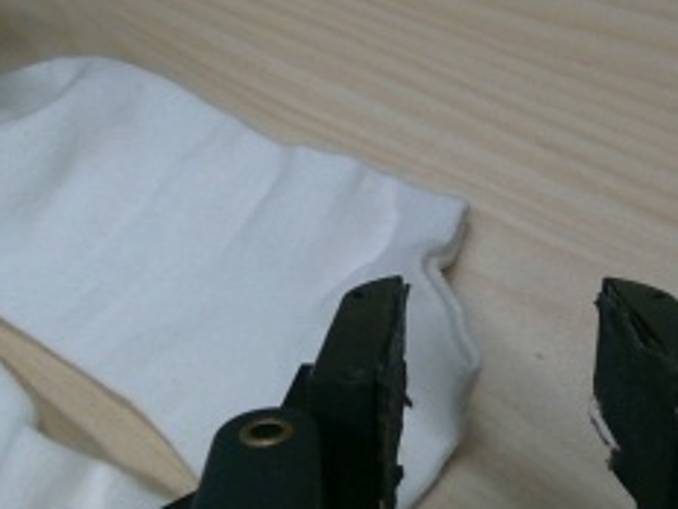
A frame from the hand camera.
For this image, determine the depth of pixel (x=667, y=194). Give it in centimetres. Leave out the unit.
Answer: 15.7
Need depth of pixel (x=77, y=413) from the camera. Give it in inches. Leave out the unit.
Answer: 6.3
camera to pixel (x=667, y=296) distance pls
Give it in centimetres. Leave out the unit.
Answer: 8.6
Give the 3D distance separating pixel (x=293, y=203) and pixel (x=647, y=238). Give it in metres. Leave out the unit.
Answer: 0.095
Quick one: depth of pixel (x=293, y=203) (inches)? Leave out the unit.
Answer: 7.1
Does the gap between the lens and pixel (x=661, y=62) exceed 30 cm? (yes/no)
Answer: No
